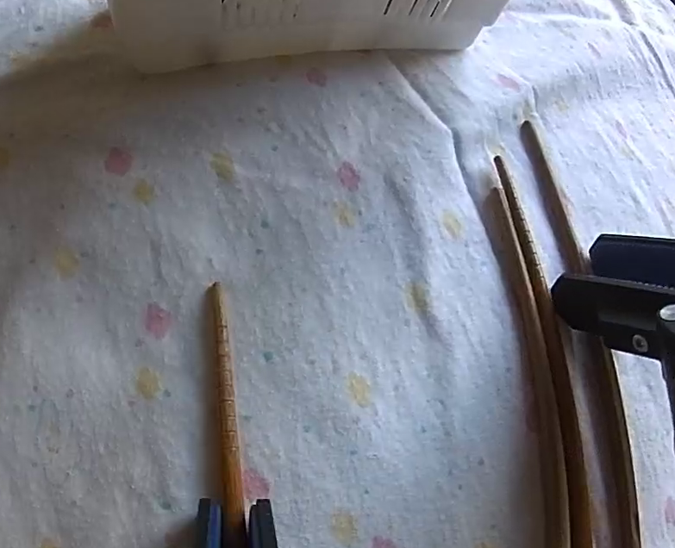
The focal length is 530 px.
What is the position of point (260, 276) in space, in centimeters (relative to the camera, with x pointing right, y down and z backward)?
(-2.0, 0.0, -14.0)

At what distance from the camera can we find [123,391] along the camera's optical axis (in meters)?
0.121

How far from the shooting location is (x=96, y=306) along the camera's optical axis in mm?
126

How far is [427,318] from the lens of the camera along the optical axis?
148 mm

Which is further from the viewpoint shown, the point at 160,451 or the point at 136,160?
the point at 136,160

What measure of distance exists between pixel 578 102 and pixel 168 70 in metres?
0.163

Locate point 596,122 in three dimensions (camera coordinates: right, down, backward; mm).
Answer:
(113, -69, -204)

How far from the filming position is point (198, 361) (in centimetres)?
12.8

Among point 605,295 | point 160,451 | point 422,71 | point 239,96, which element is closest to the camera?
point 160,451

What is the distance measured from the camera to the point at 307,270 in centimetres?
14.4

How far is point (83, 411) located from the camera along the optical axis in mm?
116

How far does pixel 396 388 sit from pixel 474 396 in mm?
24

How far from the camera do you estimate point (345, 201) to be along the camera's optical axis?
0.505ft

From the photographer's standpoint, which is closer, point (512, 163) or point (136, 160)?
point (136, 160)

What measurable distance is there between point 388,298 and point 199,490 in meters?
0.072

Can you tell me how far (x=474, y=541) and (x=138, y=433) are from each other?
3.73 inches

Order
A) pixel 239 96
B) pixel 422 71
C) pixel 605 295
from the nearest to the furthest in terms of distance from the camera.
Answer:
1. pixel 605 295
2. pixel 239 96
3. pixel 422 71

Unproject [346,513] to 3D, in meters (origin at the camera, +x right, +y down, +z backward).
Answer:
(0.004, 0.059, -0.124)

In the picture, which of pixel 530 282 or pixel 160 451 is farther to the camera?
pixel 530 282

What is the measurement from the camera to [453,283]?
6.05 inches

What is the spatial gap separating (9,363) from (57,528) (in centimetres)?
4.5

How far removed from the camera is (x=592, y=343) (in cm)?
16.1

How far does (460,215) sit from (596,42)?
0.513ft
